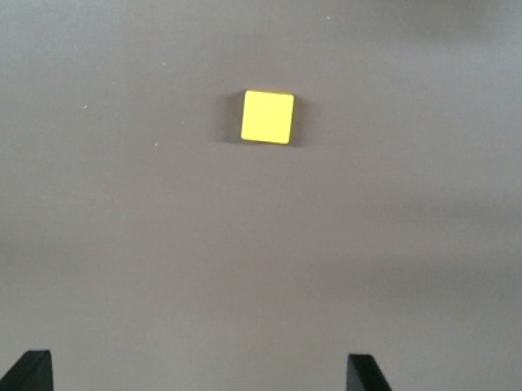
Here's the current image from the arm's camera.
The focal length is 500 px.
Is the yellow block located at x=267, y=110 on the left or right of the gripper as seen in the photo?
right

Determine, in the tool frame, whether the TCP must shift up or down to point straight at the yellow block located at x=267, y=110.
up

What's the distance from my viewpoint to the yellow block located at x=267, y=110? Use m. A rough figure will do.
0.51

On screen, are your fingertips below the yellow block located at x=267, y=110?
yes

